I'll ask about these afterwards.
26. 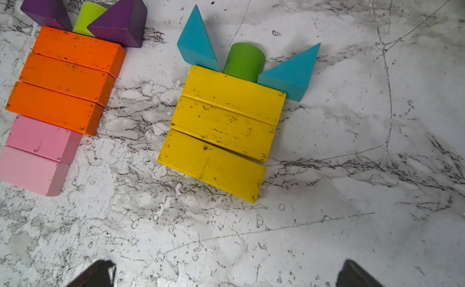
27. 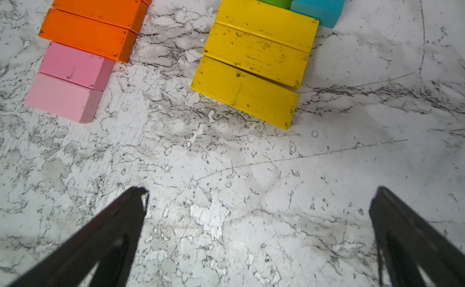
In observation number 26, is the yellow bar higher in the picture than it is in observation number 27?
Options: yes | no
no
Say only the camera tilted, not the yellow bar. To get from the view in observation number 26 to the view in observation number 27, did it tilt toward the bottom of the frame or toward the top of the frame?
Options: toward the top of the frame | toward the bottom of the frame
toward the bottom of the frame
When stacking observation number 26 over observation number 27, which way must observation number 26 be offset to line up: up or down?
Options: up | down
up
